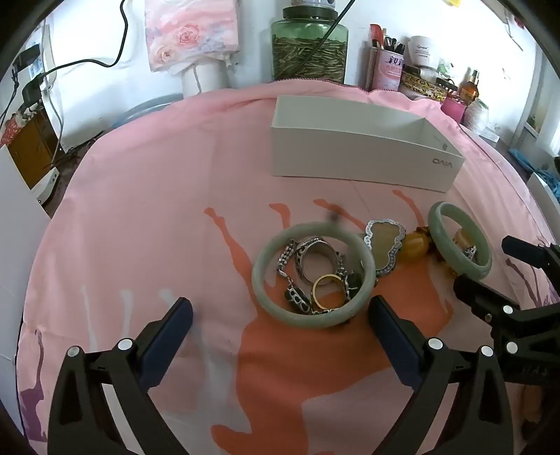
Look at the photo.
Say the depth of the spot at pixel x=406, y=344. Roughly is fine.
The depth is 7 centimetres.
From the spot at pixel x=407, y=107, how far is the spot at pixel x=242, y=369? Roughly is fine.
approx 44 centimetres
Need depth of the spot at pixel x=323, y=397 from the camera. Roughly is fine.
Somewhere near 8 centimetres.
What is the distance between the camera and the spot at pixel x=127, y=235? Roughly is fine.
Roughly 14 centimetres from the viewpoint.
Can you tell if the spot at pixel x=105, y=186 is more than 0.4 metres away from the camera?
No
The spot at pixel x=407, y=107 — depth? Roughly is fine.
It's about 29 centimetres away.
